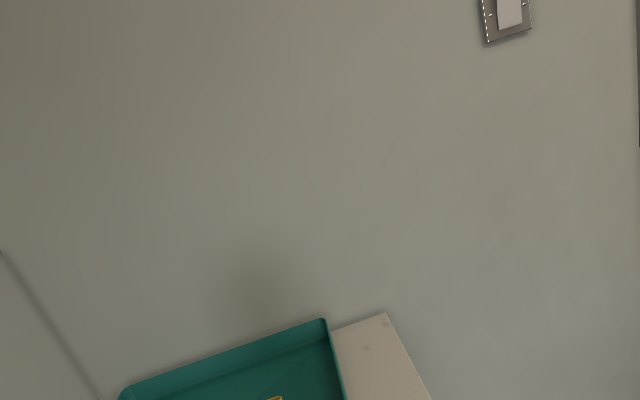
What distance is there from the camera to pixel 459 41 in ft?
2.04

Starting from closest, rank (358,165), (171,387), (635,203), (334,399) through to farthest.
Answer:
(334,399) → (358,165) → (171,387) → (635,203)

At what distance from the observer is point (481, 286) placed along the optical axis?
772 mm

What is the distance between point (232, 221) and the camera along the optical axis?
0.66m

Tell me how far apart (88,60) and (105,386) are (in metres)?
0.62

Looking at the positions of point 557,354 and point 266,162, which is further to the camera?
point 557,354

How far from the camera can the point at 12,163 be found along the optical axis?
0.58 meters

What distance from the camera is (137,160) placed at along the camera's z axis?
0.61m

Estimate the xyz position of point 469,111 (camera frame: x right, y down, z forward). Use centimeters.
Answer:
(27.7, -16.4, 66.0)

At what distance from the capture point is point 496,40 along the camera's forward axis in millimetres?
621

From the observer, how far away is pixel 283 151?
24.98 inches

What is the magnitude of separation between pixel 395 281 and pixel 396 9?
0.51 metres

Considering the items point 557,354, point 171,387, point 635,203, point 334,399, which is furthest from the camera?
point 557,354

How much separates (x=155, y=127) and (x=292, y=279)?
0.37 metres

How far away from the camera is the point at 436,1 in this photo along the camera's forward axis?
59.9 cm

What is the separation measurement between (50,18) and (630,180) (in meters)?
1.10

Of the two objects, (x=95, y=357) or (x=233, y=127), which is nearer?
(x=233, y=127)

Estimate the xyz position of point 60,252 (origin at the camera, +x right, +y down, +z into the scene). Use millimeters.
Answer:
(-461, 93, 632)

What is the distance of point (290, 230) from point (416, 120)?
311 mm

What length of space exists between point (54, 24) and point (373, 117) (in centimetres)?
52.0

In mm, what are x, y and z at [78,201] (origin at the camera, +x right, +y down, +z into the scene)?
(-415, 3, 612)

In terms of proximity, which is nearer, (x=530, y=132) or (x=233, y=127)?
(x=233, y=127)

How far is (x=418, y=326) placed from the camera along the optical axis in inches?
30.68
